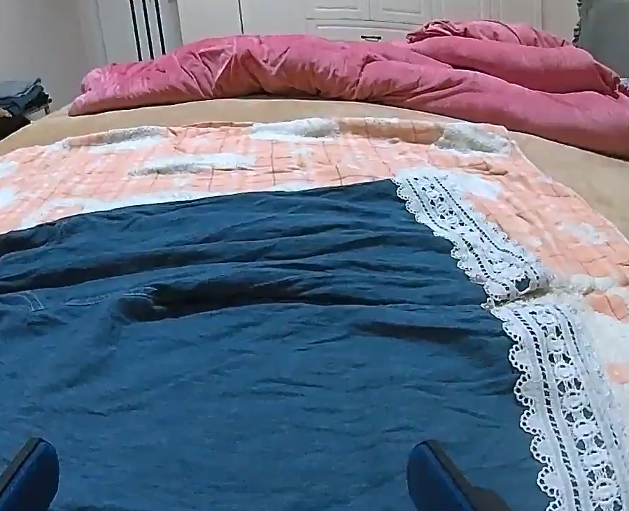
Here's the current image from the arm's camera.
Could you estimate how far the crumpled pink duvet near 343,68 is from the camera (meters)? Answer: 0.996
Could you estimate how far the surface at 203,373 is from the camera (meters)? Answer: 0.226
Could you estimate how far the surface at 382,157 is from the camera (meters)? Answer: 0.579
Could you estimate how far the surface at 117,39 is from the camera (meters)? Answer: 2.989
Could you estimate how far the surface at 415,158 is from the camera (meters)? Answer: 0.579
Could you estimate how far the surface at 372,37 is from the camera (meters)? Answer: 2.513
